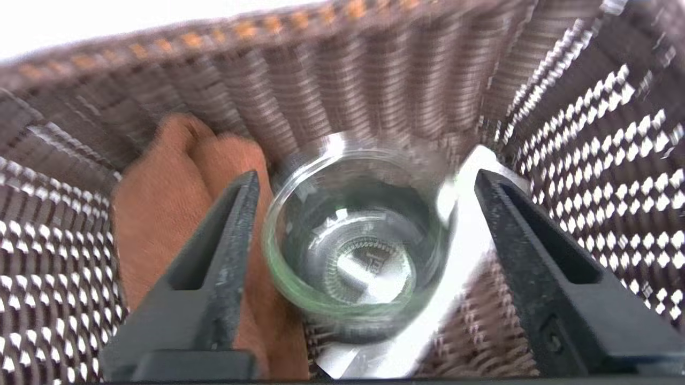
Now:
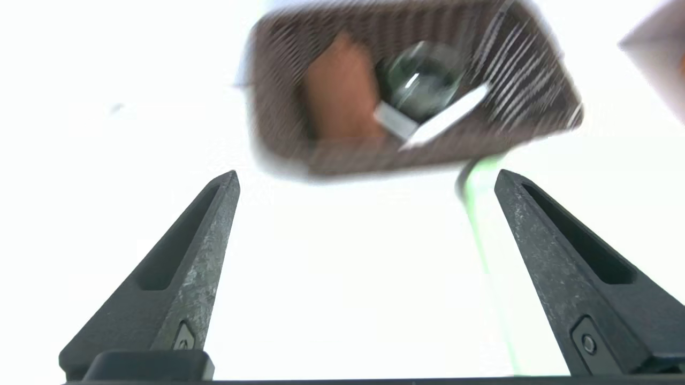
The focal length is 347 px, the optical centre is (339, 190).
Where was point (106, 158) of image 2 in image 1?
out of view
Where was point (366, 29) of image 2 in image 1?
[225, 98]
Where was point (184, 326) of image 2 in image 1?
on the gripper
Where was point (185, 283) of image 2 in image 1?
on the gripper
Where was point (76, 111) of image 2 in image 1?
out of view
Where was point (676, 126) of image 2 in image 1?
out of view
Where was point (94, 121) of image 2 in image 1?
out of view
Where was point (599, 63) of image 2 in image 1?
out of view
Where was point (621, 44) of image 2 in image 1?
out of view
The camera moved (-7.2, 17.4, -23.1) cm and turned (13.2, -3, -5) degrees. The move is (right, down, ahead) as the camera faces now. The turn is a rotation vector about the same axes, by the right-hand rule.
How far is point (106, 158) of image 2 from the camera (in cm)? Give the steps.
Match in image 1: out of view, so can't triangulate
Depth ~ 43.3 cm
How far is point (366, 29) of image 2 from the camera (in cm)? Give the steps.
Match in image 1: (225, 98)
Lens distortion: small
Without the rotation = (225, 98) rotated by (-13.2, 3, 5) degrees = (253, 172)
Parallax in y = 172 - 29 = 143 px
Pixels from centre = 172 - 190 = -18 px
Depth = (focal length * move down - pixels from centre * move ahead) / parallax = (347 * 17.4 - (-18) * (-23.1)) / 143 = (6037.8 - 415.8) / 143 = 5622 / 143 = 39.3 cm
